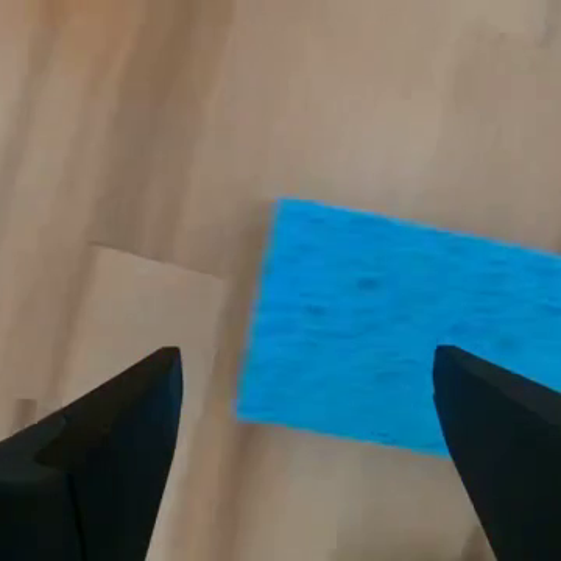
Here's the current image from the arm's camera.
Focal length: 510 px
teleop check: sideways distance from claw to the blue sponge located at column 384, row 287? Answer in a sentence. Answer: To line the gripper up with the blue sponge located at column 384, row 287, it needs to move 2.2 centimetres right.
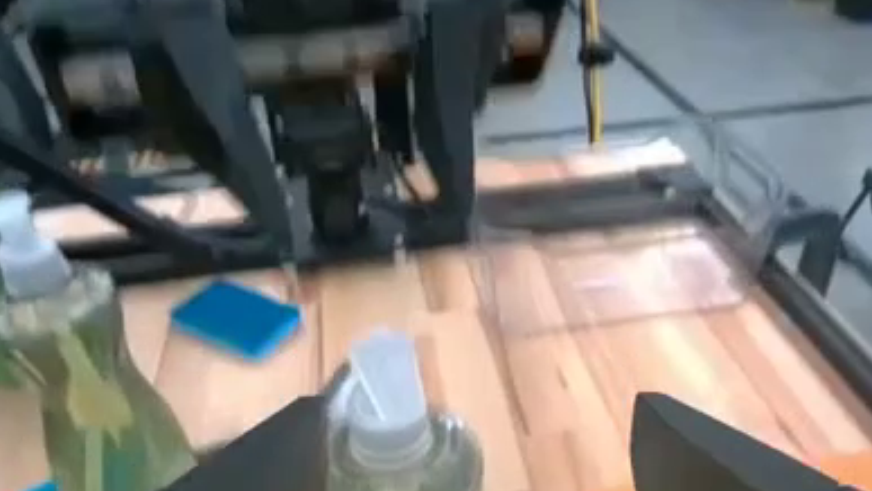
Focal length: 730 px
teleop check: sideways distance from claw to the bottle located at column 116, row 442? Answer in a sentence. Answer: To line the gripper up with the bottle located at column 116, row 442, it needs to move 17.3 centimetres left.
